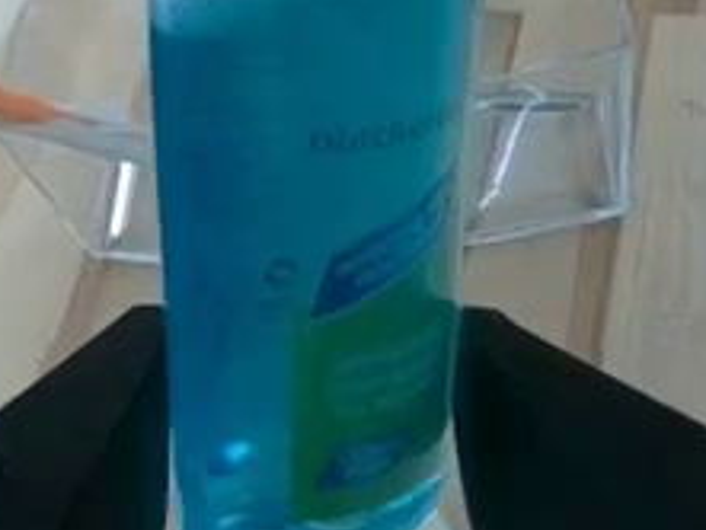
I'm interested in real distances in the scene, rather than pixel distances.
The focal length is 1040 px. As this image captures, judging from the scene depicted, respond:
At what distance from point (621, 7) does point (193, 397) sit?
31.5cm

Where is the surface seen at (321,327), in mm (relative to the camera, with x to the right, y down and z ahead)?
(-3, 5, 91)

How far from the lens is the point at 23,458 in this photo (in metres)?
0.071

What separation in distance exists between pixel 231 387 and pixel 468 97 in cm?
3.3

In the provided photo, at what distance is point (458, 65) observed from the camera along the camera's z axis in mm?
88

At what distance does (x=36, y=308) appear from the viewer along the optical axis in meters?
0.359

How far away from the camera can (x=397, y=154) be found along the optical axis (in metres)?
0.086

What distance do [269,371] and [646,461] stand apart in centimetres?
3.2

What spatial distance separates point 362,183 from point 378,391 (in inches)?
0.81

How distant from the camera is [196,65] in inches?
3.23

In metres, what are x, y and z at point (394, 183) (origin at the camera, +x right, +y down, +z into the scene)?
(0.003, -0.007, 0.087)

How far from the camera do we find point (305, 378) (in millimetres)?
93

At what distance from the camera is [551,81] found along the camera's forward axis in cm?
36.4

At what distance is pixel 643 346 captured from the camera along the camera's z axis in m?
0.311

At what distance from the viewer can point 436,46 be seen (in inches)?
3.30

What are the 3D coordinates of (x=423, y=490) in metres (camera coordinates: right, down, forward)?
(0.006, 0.022, 0.105)

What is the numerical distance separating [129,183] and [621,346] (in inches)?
7.08

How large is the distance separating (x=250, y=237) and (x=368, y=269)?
11 mm
